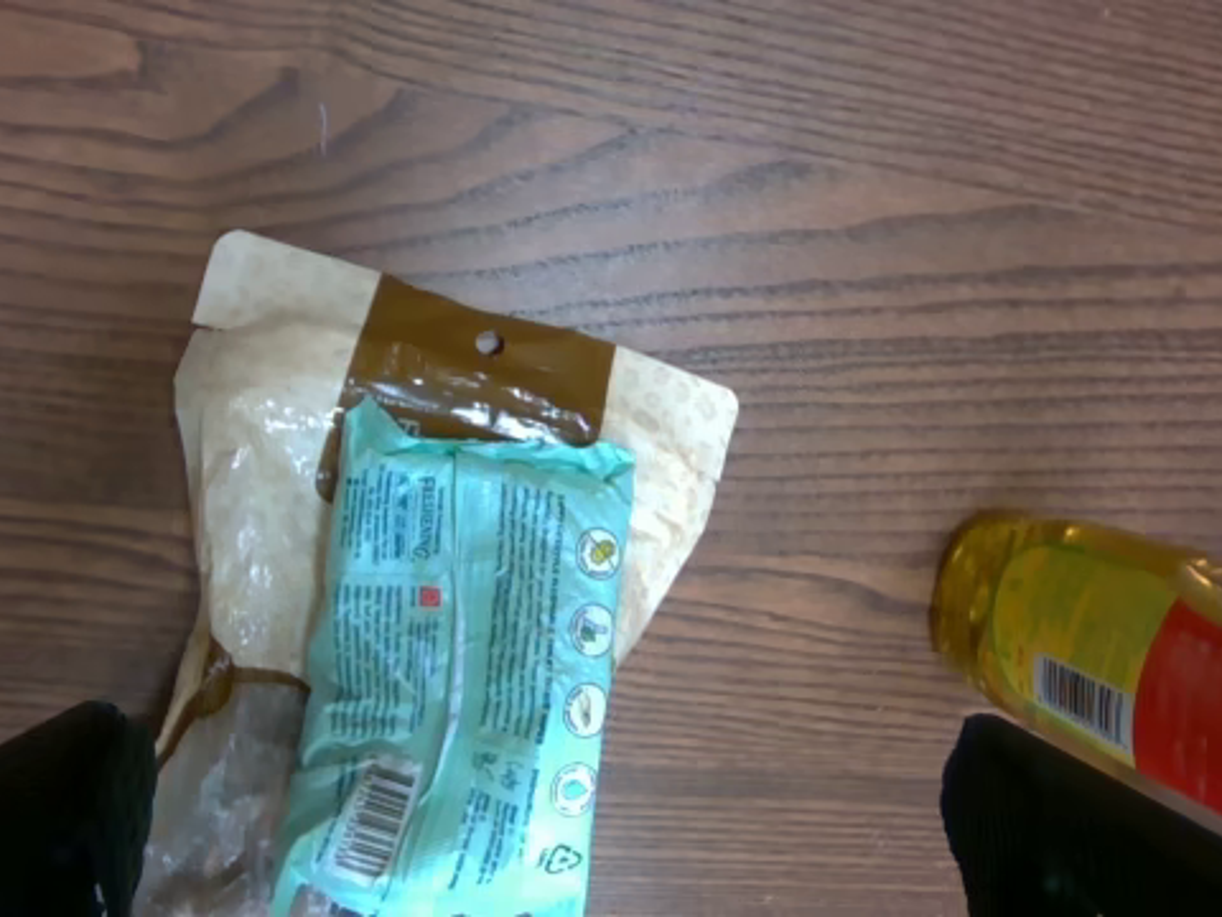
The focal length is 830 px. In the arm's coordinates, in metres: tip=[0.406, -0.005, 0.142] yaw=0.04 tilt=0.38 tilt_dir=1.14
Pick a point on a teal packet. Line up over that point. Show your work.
Teal packet: pixel (459, 661)
Spot straight below the gripper: (454, 546)
Gap right in the picture ≈ 0.001 m
Gap up in the picture ≈ -0.027 m
Picture right, in the arm's axes = (cos(yaw), sin(yaw)) = (cos(0.04), sin(0.04)) = (0.999, 0.040)
Picture up, in the arm's axes = (-sin(yaw), cos(yaw)) = (-0.040, 0.999)
Move = gap right × picture right + gap up × picture up = 0.001 × (0.999, 0.040) + (-0.027) × (-0.040, 0.999) = (0.002, -0.027) m
New position = tip + move = (0.406, -0.005) + (0.002, -0.027) = (0.408, -0.032) m
Distance to move = √(0.002² + (-0.027)²) = 0.027 m
Lined up already (within 0.02 m)? 0.027 ≥ 0.02, so no
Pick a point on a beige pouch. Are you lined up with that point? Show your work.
Beige pouch: pixel (255, 459)
Spot straight below the gripper: (454, 546)
Gap right in the picture ≈ -0.048 m
Gap up in the picture ≈ 0.020 m
Picture right, in the arm's axes = (cos(yaw), sin(yaw)) = (cos(0.04), sin(0.04)) = (0.999, 0.040)
Picture up, in the arm's axes = (-sin(yaw), cos(yaw)) = (-0.040, 0.999)
Move = gap right × picture right + gap up × picture up = -0.048 × (0.999, 0.040) + 0.020 × (-0.040, 0.999) = (-0.049, 0.018) m
New position = tip + move = (0.406, -0.005) + (-0.049, 0.018) = (0.357, 0.013) m
Distance to move = √((-0.049)² + 0.018²) = 0.052 m
Lined up (within 0.02 m)? 0.052 ≥ 0.02, so no
